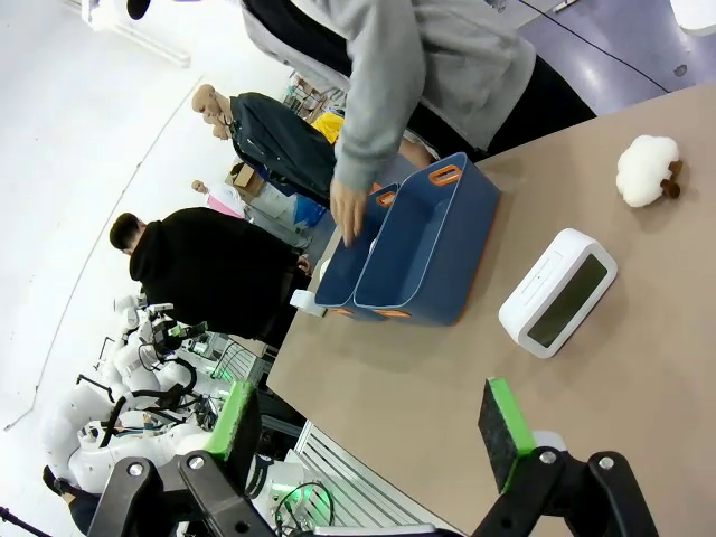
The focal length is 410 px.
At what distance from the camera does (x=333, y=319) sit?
3.292 feet

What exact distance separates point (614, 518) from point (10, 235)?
5.23 m

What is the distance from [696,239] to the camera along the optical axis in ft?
1.00

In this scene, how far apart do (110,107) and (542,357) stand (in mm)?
5372

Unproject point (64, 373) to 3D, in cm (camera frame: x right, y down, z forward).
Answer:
(-331.8, 109.3, 365.5)

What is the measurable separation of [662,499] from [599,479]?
0.28 metres

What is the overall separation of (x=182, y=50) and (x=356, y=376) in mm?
5352

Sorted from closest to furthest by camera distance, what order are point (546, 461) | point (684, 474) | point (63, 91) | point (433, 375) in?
1. point (546, 461)
2. point (684, 474)
3. point (433, 375)
4. point (63, 91)

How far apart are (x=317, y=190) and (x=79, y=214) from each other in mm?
3358

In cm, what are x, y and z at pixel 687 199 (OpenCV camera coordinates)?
(35.1, -8.2, 32.9)

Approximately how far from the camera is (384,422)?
0.63 meters

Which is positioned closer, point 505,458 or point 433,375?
point 505,458

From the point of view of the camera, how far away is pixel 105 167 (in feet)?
13.42

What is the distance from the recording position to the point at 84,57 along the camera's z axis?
383.3 centimetres

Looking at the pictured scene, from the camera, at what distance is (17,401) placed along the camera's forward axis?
325.3 cm

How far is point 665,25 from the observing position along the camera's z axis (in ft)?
4.34

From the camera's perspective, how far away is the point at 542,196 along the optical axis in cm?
55.1

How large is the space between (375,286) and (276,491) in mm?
663

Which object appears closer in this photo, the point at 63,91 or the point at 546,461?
the point at 546,461

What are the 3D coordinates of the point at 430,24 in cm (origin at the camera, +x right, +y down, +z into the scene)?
(12.5, -44.2, 61.3)

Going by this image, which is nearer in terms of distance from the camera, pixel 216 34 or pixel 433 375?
pixel 433 375

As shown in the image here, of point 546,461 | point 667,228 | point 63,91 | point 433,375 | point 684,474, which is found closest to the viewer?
point 546,461

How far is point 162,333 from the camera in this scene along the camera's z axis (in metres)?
1.10
